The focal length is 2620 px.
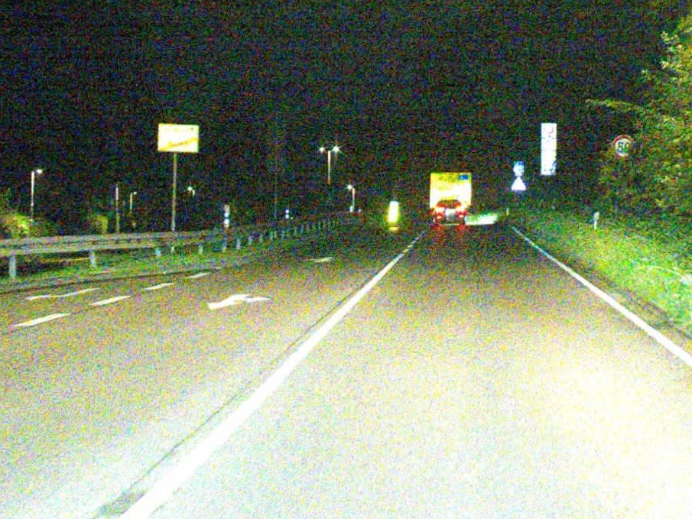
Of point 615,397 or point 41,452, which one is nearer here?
point 41,452

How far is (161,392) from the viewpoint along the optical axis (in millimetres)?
19968

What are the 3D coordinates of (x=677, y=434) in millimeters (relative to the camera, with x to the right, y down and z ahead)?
(2079, 1092, 16408)

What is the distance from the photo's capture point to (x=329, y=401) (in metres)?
18.9

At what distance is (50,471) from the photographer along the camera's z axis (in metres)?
14.2

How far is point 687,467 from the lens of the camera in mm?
14377

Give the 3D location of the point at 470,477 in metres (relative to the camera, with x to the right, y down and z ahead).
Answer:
(0.66, 1.15, 13.96)

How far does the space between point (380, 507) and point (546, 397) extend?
643 centimetres

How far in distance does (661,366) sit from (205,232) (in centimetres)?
3552

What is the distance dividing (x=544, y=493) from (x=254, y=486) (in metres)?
1.49

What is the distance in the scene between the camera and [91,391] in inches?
789

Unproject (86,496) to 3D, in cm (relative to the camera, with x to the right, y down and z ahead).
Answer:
(-127, 116, 1295)

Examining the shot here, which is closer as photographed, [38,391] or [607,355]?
[38,391]

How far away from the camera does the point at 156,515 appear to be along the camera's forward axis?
482 inches

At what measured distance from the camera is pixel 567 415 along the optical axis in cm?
1761

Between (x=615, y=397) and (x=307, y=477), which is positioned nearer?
(x=307, y=477)

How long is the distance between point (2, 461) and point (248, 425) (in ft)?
8.26

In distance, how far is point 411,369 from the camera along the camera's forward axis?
72.8 feet

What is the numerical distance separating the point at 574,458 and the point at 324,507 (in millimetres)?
2686

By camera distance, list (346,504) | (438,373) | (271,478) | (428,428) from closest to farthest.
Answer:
(346,504) → (271,478) → (428,428) → (438,373)

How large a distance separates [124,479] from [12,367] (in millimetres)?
9550

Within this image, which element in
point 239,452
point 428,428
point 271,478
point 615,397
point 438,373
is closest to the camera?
point 271,478

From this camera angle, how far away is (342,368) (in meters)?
22.3
